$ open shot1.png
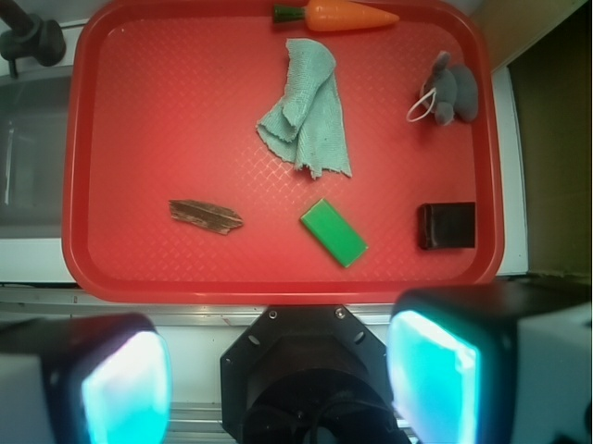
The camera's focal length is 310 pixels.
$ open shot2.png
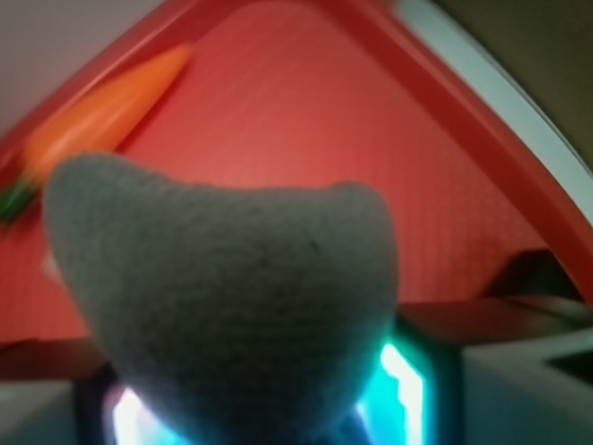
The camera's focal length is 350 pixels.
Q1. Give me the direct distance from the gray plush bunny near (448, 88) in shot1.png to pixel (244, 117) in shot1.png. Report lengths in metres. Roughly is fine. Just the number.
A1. 0.19

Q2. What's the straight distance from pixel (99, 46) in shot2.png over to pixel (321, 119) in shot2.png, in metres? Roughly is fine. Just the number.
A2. 0.12

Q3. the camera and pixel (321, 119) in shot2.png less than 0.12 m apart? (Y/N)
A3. N

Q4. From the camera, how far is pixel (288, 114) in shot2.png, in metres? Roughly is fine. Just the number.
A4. 0.19

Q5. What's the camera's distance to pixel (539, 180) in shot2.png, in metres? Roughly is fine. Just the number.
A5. 0.19

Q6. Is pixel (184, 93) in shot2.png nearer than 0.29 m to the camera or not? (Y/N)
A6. Y

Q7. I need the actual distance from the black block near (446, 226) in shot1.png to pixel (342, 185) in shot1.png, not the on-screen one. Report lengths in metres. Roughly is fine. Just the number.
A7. 0.10

